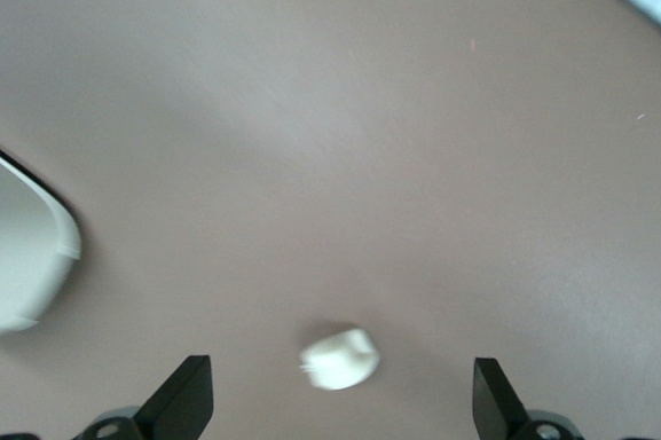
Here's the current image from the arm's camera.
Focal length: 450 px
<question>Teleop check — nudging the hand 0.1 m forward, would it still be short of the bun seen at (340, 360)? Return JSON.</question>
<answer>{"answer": true}</answer>
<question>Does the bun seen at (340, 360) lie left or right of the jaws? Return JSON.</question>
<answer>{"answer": "left"}</answer>
